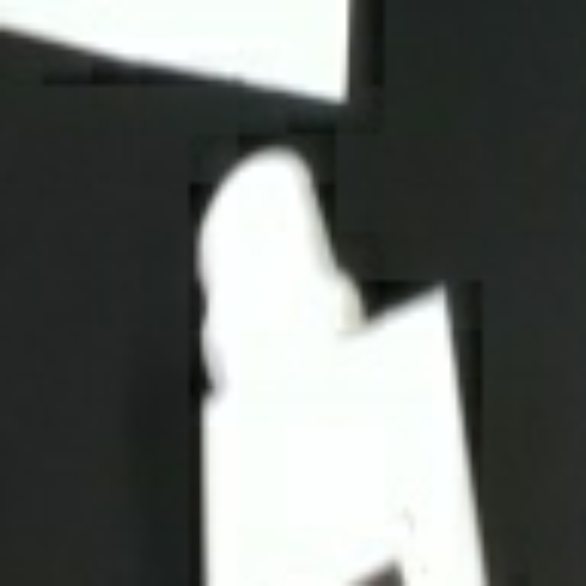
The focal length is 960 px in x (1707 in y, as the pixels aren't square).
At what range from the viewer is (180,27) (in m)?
0.198

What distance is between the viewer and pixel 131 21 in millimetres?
198

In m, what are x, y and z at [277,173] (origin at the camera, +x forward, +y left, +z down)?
(0.148, 0.002, -0.010)

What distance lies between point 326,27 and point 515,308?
0.173ft

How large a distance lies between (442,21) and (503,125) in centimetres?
2.0

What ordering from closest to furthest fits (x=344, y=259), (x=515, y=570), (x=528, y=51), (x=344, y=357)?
1. (x=344, y=357)
2. (x=515, y=570)
3. (x=344, y=259)
4. (x=528, y=51)

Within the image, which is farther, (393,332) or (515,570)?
(515,570)

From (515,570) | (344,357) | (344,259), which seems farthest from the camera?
(344,259)

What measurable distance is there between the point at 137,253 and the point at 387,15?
0.063m

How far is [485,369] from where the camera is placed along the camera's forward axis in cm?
17.3

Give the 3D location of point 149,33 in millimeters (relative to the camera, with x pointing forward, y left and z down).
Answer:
(197, 29, -30)

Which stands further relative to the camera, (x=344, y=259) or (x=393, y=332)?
(x=344, y=259)

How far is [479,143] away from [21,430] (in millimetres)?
93

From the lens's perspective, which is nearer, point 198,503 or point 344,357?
point 344,357

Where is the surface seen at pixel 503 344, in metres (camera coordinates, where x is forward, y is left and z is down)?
(0.176, -0.038, 0.005)

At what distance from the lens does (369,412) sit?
0.126 meters

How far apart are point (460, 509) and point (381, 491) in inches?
0.40

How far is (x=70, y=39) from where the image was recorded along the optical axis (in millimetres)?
195

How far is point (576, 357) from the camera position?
17.6cm

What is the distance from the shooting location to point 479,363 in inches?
6.83

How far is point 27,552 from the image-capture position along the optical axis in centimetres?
15.4

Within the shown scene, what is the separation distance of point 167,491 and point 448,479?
5.5cm

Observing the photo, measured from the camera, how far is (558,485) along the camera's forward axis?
0.165 m
